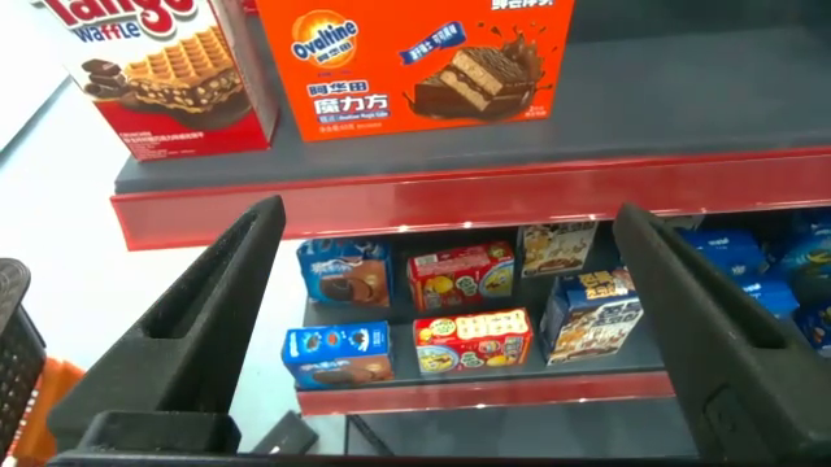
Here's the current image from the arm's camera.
> The dark blue cracker box at (x=335, y=356): how long in mm? Reply in plain English.
My estimate is 128 millimeters.
> Hey, which is nearer the camera, the dark blue cracker box at (x=335, y=356) or the orange box at (x=396, y=66)? Reply in plain English.
The orange box is in front.
